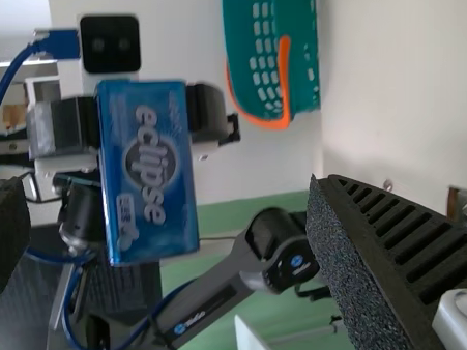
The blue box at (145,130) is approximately four centimetres in width.
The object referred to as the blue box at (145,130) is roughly eight centimetres long.
